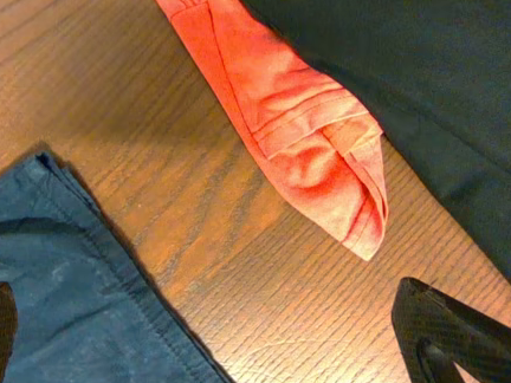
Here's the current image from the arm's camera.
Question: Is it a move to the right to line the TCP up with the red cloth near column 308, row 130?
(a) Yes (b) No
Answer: a

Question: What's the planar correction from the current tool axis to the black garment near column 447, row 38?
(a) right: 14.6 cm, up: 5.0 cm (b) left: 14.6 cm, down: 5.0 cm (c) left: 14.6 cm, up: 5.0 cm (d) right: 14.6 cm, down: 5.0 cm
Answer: a

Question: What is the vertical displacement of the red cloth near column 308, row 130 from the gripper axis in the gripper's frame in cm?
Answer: Up: 0.4 cm

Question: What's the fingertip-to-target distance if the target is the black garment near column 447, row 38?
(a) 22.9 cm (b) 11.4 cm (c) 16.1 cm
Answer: a

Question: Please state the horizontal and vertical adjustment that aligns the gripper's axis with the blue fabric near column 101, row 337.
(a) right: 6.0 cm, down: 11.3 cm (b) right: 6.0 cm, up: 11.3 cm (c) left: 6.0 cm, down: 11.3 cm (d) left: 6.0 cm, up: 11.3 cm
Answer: c

